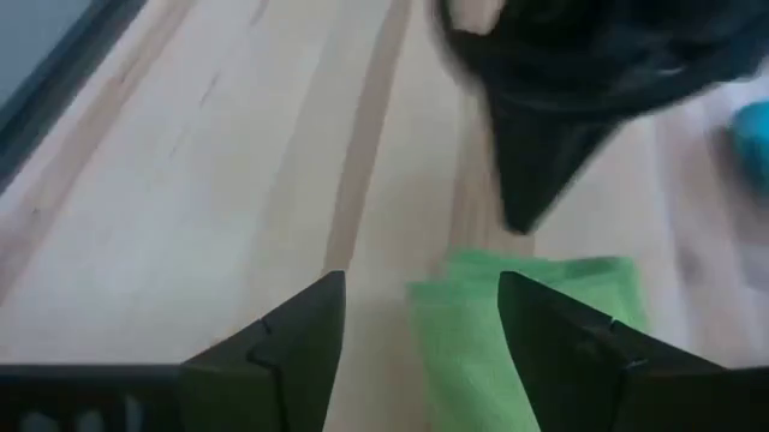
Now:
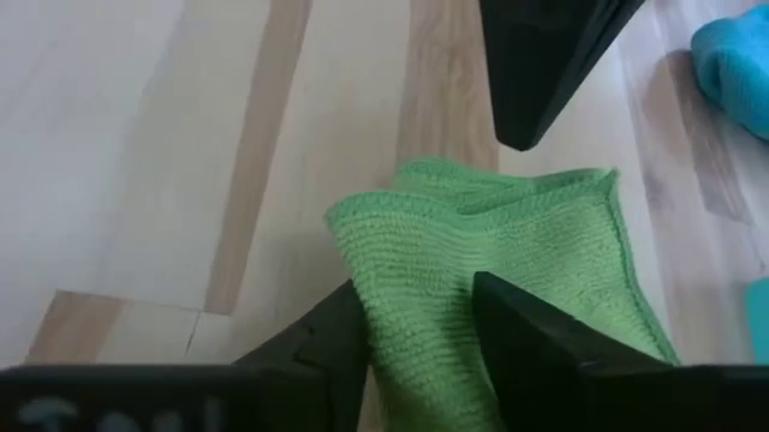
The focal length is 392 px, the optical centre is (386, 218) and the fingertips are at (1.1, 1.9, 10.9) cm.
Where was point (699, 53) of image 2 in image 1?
[738, 133]
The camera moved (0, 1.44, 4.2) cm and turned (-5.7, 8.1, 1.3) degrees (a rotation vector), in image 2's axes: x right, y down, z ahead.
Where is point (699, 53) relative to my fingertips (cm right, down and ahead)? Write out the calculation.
Same point in image 1: (738, 133)
Lens distortion: small
Corrected for the turn = (738, 133) rotated by (5.7, -8.1, -1.3) degrees = (654, 96)
Disparity in x = 654 - 699 = -45 px
Pixels from centre = 654 - 386 = 268 px
Depth = (focal length * move right - pixels from centre * move ahead) / disparity = (392 * 0 - 268 * 4.2) / (-45) = (0 - 1125.6) / (-45) = -1125.6 / (-45) = 25.0 cm
Right of the camera: about 20.2 cm
Down from the camera: about -10.7 cm
Offset = (right, down, depth) - fingertips = (20.2, -10.7, 25.0) - (1.1, 1.9, 10.9) = (19.1, -12.6, 14.1) cm
Is that point where the fingertips would close? no
